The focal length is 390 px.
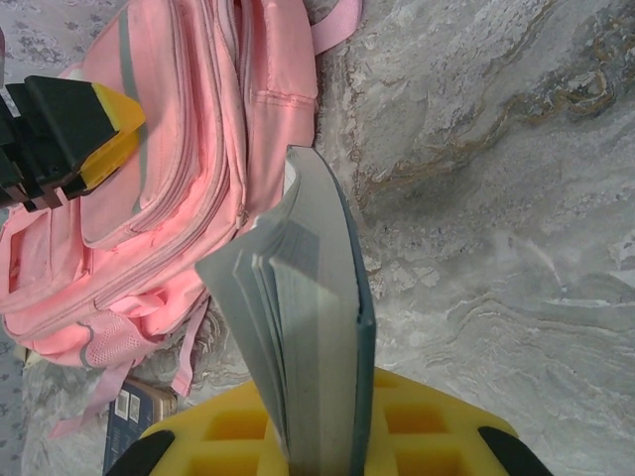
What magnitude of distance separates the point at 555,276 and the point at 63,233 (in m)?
0.383

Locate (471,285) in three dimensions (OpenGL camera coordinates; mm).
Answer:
(86, -26, -216)

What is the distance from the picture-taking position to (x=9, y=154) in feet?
0.797

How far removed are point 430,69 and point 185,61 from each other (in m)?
0.177

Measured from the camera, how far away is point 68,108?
252 mm

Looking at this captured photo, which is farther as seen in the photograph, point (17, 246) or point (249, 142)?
point (17, 246)

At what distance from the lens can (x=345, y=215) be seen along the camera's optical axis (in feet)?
0.237

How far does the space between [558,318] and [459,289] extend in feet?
0.165

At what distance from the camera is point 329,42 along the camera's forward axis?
12.07 inches

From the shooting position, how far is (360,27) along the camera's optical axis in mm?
293

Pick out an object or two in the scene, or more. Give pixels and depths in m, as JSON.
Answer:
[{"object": "teal-covered book", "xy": [332, 297], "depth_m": 0.057}, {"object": "bag", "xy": [169, 198], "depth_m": 0.275}]

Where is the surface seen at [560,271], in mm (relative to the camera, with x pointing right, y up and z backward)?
(119, -16, -190)

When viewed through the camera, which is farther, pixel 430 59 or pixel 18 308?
pixel 18 308

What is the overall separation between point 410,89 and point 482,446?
0.796 feet

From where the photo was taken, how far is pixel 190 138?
0.898 ft

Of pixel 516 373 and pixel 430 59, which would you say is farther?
pixel 430 59

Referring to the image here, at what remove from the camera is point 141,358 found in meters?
0.424

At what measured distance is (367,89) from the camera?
28.1cm
